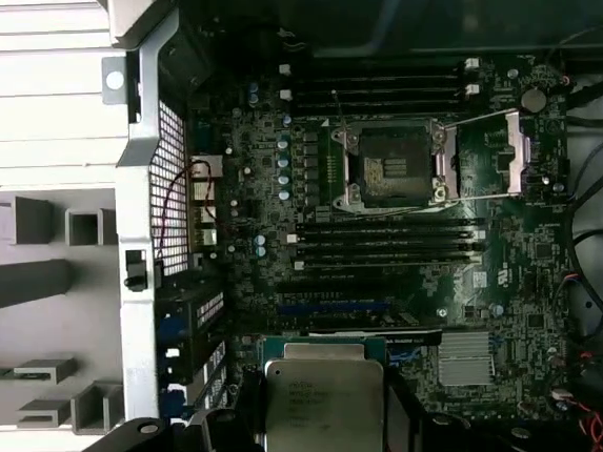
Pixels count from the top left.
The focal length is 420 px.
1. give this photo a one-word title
motherboard
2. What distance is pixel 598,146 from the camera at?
I'd say 13.8 inches.
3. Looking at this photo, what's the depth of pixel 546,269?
Approximately 13.4 inches.
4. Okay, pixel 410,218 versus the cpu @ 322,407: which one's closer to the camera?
The cpu @ 322,407 is in front.
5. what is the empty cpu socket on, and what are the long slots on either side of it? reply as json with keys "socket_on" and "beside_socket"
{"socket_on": "motherboard", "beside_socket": "memory slots"}
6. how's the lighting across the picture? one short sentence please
the left side is bright and washed out while the inside of the computer case is pretty dark.
